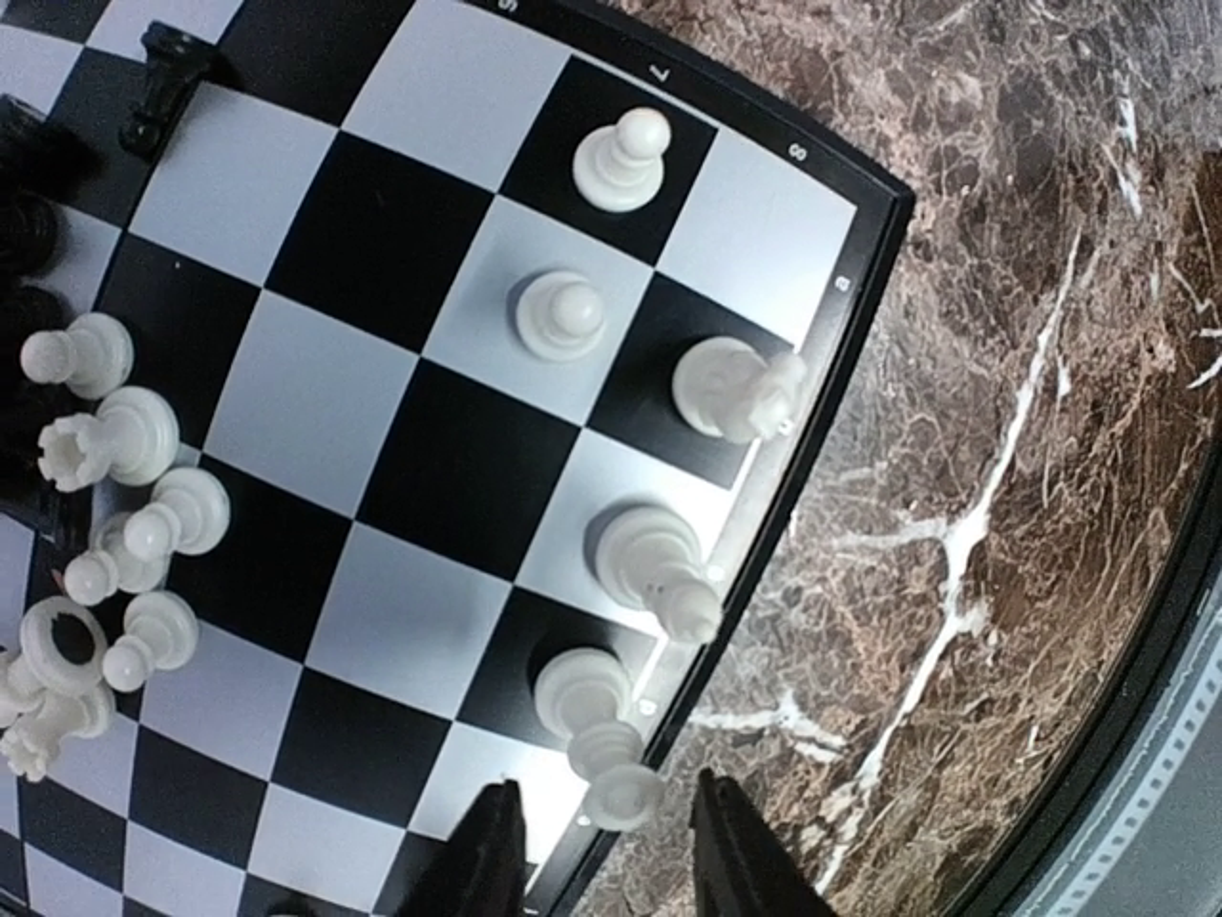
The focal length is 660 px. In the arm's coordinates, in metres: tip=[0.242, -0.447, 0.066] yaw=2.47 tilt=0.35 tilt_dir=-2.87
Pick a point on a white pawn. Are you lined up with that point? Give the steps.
White pawn: at (625, 148)
Going straight down, the gripper lands at: (610, 808)
Error right in the image ≈ 0.007 m
Error up in the image ≈ 0.100 m
Image right, in the arm's axes = (cos(yaw), sin(yaw)) = (cos(2.47), sin(2.47)) = (-0.783, 0.622)
Image up, in the arm's axes = (-sin(yaw), cos(yaw)) = (-0.622, -0.783)
Move = error right · image right + error up · image up = 0.007 · (-0.783, 0.622) + 0.100 · (-0.622, -0.783) = (-0.068, -0.074) m
Target = tip + move = (0.242, -0.447) + (-0.068, -0.074) = (0.174, -0.521) m
Distance to move = √((-0.068)² + (-0.074)²) = 0.100 m
Lined up (within 0.02 m)? 0.100 ≥ 0.02, so no
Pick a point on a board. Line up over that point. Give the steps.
Board: at (354, 195)
Going straight down, the gripper lands at: (610, 808)
Error right in the image ≈ -0.036 m
Error up in the image ≈ 0.099 m
Image right, in the arm's axes = (cos(yaw), sin(yaw)) = (cos(2.47), sin(2.47)) = (-0.783, 0.622)
Image up, in the arm's axes = (-sin(yaw), cos(yaw)) = (-0.622, -0.783)
Move = error right · image right + error up · image up = -0.036 · (-0.783, 0.622) + 0.099 · (-0.622, -0.783) = (-0.033, -0.100) m
Target = tip + move = (0.242, -0.447) + (-0.033, -0.100) = (0.209, -0.547) m
Distance to move = √((-0.033)² + (-0.100)²) = 0.105 m
Lined up already (within 0.02 m)? 0.105 ≥ 0.02, so no
